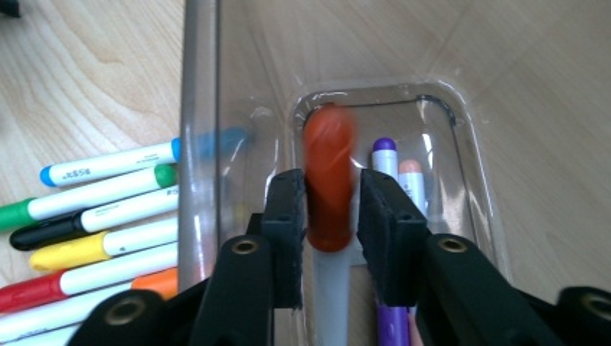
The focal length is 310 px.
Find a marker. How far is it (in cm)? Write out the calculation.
Location: (64, 228)
Opposite edges: (92, 209), (98, 231)
Span in the image = sqrt((98 - 92)**2 + (231 - 209)**2) = 23 px
Real span ~ 1.4 cm
Depth = focal length * real span / span in the image = 310 * 1.4 / 23 = 18.9 cm
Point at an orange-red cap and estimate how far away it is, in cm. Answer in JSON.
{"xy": [336, 188], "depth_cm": 10.2}
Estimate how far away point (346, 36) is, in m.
0.227
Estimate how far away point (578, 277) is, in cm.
19.0
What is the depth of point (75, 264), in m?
0.187
